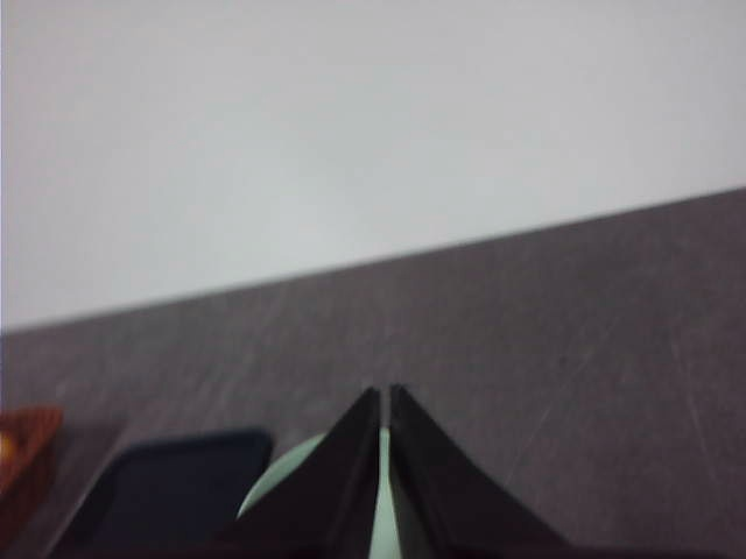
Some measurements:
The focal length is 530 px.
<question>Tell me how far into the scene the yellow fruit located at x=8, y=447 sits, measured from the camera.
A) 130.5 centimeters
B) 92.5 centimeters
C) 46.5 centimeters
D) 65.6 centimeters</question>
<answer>C</answer>
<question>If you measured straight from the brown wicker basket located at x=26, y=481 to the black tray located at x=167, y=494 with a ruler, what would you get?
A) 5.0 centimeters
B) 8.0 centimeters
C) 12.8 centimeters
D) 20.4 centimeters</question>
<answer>C</answer>
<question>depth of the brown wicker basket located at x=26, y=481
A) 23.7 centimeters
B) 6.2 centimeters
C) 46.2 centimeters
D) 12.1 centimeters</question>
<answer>C</answer>
